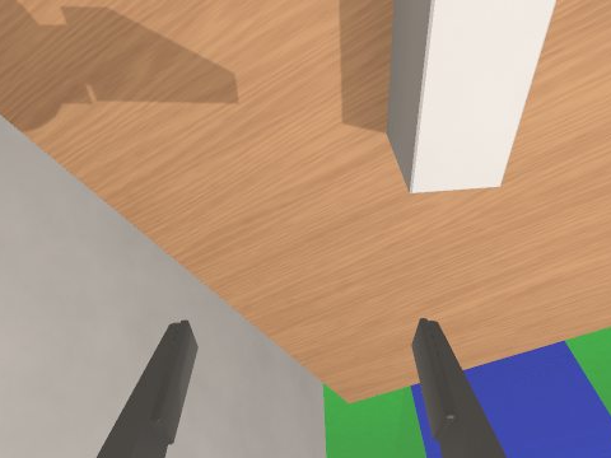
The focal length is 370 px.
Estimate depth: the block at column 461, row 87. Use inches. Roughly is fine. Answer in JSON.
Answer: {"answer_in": 6}
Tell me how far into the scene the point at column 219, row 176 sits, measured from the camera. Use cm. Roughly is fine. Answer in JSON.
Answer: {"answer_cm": 27}
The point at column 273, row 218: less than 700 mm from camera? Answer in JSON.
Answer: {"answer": true}
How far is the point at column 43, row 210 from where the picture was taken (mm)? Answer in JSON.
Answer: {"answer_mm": 289}
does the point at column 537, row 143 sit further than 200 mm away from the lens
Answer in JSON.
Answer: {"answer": true}
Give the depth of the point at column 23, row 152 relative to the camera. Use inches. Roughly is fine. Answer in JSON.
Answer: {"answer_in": 12}
